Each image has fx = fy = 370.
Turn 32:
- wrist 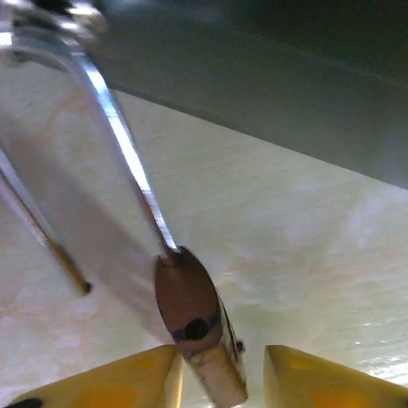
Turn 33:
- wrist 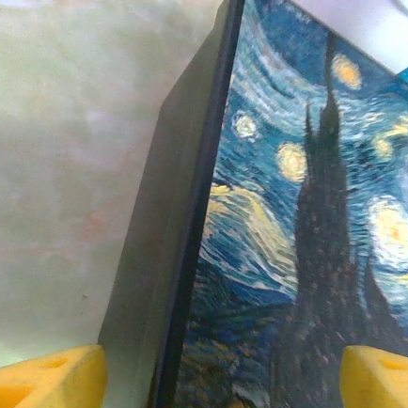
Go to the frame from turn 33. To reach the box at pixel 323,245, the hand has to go right.
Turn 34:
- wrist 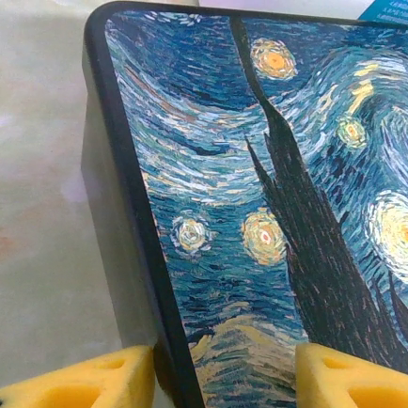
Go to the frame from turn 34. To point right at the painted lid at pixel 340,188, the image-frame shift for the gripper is up.
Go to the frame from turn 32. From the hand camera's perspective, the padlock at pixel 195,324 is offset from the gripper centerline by 0.3 in up.
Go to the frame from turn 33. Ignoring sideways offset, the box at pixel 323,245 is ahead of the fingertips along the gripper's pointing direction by 1.6 in.
